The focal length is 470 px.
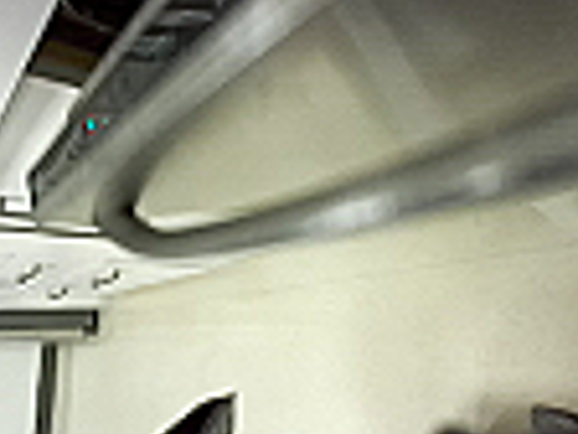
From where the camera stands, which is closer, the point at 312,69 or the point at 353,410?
the point at 312,69

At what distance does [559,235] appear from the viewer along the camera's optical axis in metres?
0.789

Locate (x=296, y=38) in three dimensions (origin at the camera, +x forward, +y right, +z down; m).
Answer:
(0.196, 0.003, -0.075)

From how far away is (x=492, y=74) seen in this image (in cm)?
22.9

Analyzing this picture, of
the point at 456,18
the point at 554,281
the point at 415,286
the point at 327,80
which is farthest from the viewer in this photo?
the point at 415,286

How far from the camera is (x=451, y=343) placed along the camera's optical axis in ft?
3.068

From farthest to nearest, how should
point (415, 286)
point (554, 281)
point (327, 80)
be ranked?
point (415, 286)
point (554, 281)
point (327, 80)

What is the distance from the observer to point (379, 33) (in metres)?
0.194

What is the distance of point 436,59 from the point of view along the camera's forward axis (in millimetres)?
218

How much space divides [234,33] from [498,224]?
0.807 meters

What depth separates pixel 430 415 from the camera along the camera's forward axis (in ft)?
3.140

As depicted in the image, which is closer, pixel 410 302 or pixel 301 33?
pixel 301 33

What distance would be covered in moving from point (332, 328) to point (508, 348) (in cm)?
48.9

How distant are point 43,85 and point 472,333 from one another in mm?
821

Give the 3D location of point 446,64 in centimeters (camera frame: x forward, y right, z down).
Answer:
(22.2, 7.7, -7.4)

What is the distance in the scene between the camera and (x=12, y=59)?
13.71 inches

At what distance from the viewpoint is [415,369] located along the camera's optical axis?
39.36 inches

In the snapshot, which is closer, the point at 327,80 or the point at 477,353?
the point at 327,80

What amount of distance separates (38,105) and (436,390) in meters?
0.867

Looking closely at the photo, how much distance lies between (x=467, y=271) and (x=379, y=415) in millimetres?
406

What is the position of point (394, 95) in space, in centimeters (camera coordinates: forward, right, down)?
(25.8, 6.0, -6.8)

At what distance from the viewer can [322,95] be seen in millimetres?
249

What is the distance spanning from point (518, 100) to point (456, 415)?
830mm
